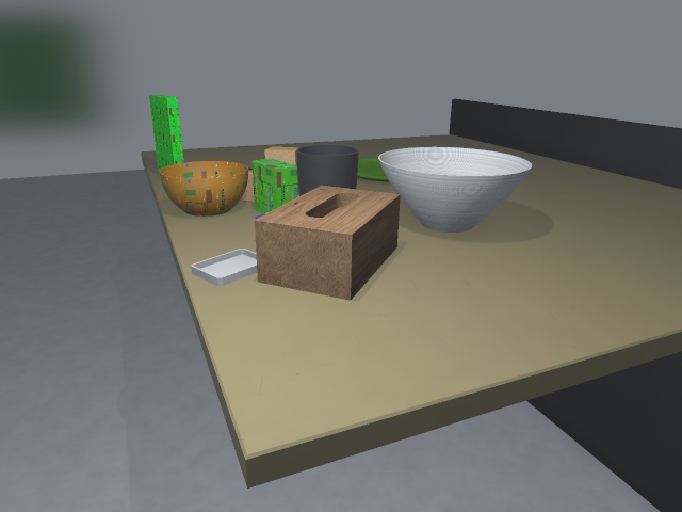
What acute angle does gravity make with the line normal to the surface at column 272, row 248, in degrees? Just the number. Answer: 90
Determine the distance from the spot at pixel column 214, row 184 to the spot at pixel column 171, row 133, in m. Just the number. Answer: 0.282
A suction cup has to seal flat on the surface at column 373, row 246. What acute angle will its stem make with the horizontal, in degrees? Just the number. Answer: 0
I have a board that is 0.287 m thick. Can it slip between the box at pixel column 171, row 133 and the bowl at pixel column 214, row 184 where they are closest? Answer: No.
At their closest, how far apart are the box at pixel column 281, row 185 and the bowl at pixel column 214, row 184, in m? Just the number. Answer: 0.009
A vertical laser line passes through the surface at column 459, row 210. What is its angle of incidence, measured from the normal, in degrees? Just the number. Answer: 52
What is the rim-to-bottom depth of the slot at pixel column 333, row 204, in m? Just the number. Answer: 0.020
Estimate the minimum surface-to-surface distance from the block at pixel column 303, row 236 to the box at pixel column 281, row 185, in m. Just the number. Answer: 0.100
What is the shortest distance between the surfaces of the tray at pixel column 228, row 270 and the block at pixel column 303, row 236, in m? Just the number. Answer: 0.009
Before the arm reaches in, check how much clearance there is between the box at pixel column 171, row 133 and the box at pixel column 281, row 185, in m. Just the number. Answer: 0.258
